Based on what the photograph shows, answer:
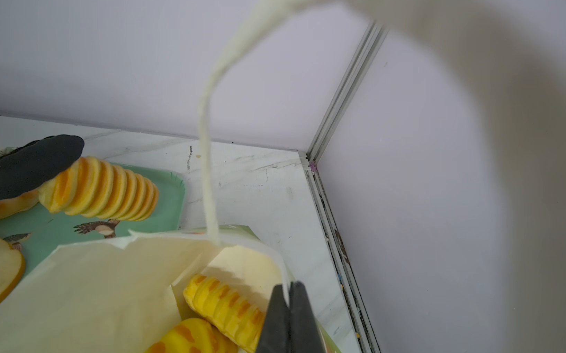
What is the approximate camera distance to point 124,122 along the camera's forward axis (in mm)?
514

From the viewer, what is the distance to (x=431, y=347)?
0.35 metres

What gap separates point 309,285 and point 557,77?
40.8cm

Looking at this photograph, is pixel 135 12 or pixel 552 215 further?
pixel 135 12

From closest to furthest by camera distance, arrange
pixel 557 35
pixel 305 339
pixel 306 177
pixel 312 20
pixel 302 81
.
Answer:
1. pixel 305 339
2. pixel 557 35
3. pixel 312 20
4. pixel 302 81
5. pixel 306 177

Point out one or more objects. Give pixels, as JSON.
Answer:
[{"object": "paper bag", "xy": [102, 285]}]

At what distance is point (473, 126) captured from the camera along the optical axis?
0.994 ft

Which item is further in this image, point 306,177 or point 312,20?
point 306,177

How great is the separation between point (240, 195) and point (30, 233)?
307mm

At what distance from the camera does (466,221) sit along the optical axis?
0.31 metres

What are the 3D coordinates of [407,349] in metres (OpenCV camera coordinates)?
(0.203, 0.261, 0.388)

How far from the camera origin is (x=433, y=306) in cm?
35.0

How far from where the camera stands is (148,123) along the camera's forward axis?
52.6cm

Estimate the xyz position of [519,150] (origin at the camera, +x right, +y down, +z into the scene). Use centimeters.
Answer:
(27.0, -2.8, 25.9)

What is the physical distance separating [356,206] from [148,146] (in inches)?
18.18

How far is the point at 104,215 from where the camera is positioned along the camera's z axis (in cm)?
28.9

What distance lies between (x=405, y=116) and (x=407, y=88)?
4.7 cm

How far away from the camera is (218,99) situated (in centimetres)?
51.7
